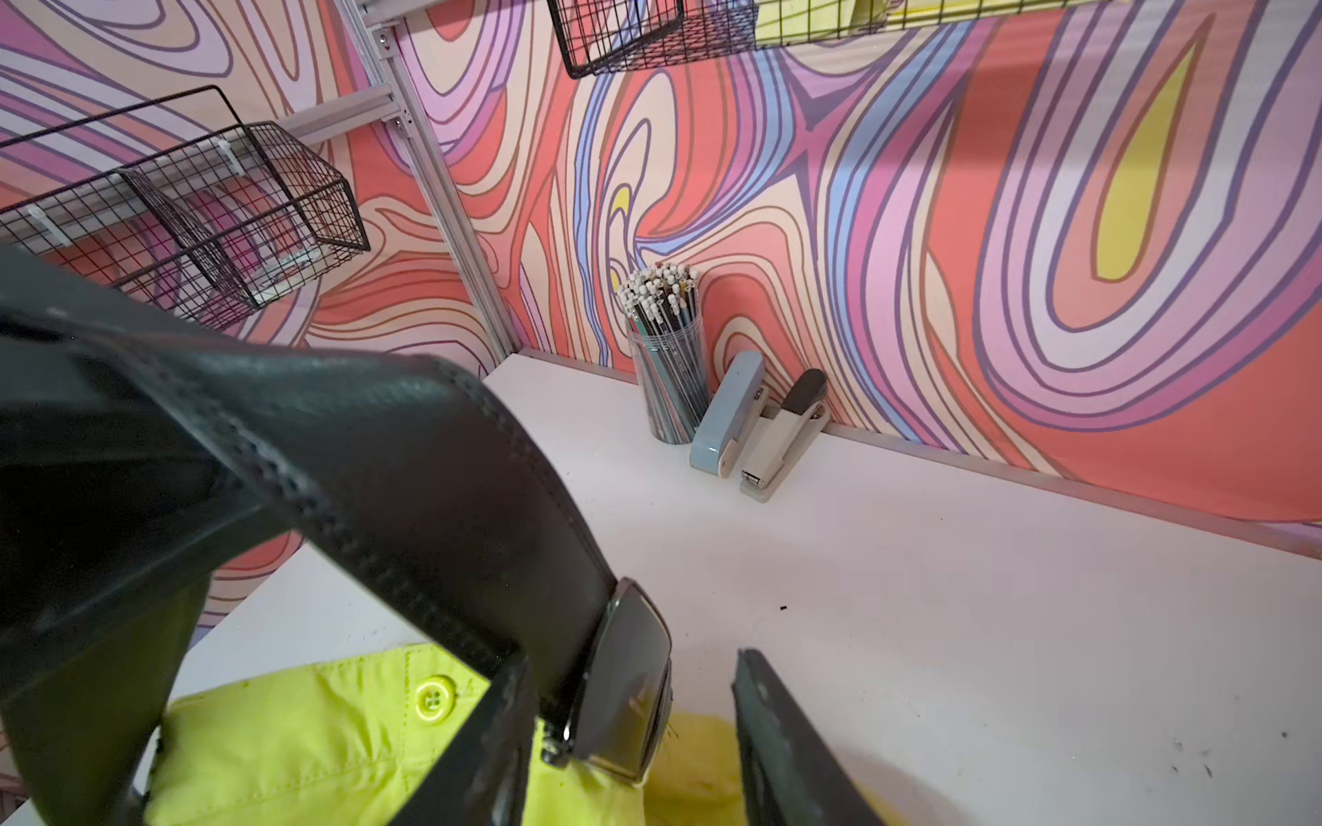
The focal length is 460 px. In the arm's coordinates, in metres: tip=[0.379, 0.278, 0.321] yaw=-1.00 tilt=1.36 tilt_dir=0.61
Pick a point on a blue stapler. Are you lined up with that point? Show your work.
Blue stapler: pixel (723, 434)
Going straight down, the gripper lands: below the picture
Gap right in the picture ≈ 0.042 m
Gap up in the picture ≈ 0.338 m
Picture right, in the arm's axes = (cos(yaw), sin(yaw)) = (cos(-1.00), sin(-1.00)) = (0.540, -0.841)
Picture up, in the arm's axes = (-sin(yaw), cos(yaw)) = (0.841, 0.540)
Move = gap right * picture right + gap up * picture up = 0.042 * (0.540, -0.841) + 0.338 * (0.841, 0.540) = (0.307, 0.147) m
Goal = tip + move = (0.379, 0.278) + (0.307, 0.147) = (0.686, 0.425) m
Distance to move = sqrt(0.307^2 + 0.147^2) = 0.340 m
Lined up (within 0.02 m)? 0.340 >= 0.02, so no
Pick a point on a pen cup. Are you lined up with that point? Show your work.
Pen cup: pixel (668, 359)
Going straight down, the gripper lands: below the picture
Gap right in the picture ≈ -0.005 m
Gap up in the picture ≈ 0.380 m
Picture right, in the arm's axes = (cos(yaw), sin(yaw)) = (cos(-1.00), sin(-1.00)) = (0.540, -0.841)
Picture up, in the arm's axes = (-sin(yaw), cos(yaw)) = (0.841, 0.540)
Move = gap right * picture right + gap up * picture up = -0.005 * (0.540, -0.841) + 0.380 * (0.841, 0.540) = (0.317, 0.209) m
Goal = tip + move = (0.379, 0.278) + (0.317, 0.209) = (0.696, 0.487) m
Distance to move = sqrt(0.317^2 + 0.209^2) = 0.380 m
Lined up (within 0.02 m)? 0.380 >= 0.02, so no
